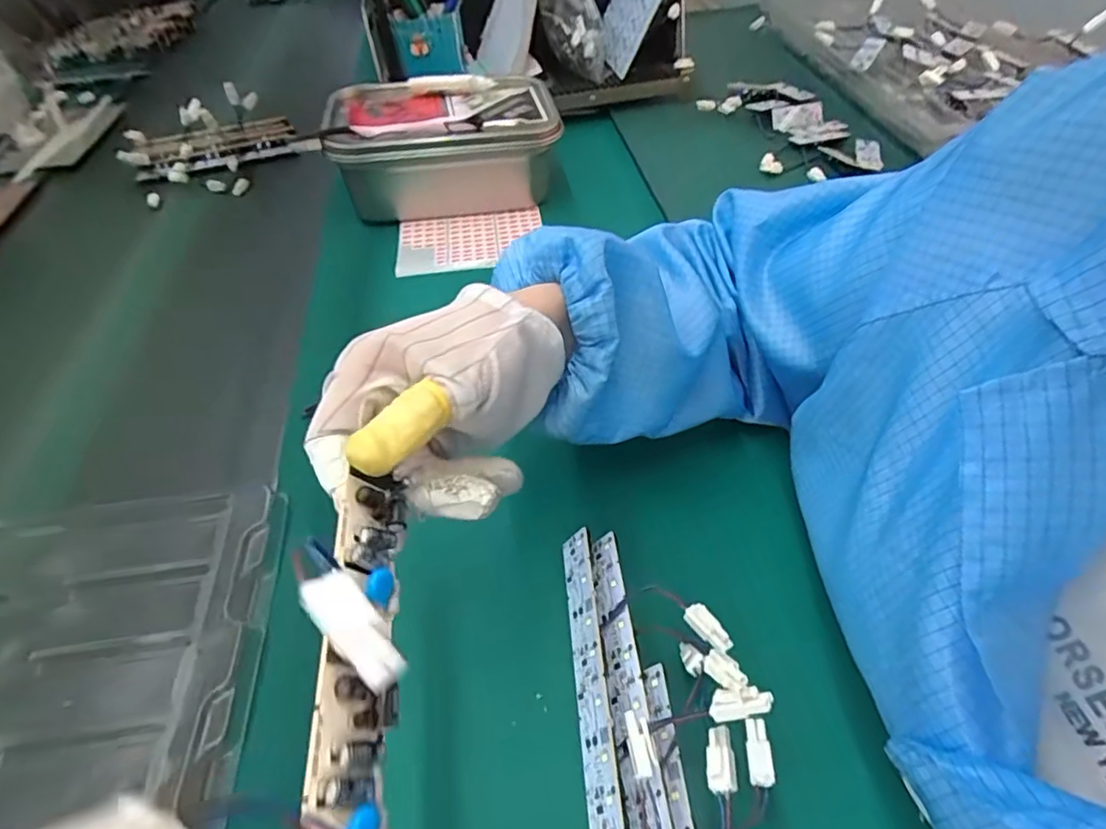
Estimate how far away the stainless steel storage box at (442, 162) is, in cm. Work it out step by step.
Opposite edges: (322, 153), (563, 135)
True size ≈ 26.1 cm
Size in pixels = √((563 - 322)² + (153 - 135)²) = 242 px
Focal length ≈ 580 px
Depth = focal length · true size / size in pixels = 580 · 26.1 / 242 = 62.6 cm
